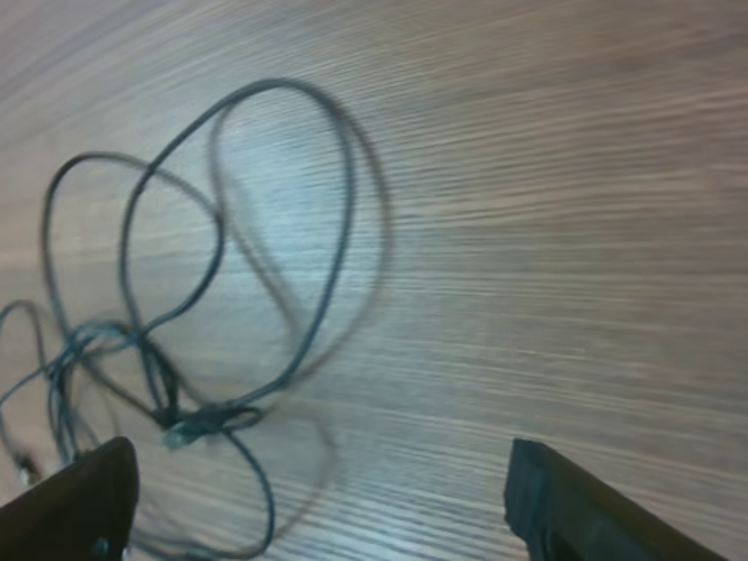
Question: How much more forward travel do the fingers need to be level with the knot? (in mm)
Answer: About 163 millimetres.

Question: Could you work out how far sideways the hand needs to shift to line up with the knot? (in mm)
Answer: Left: 66 millimetres.

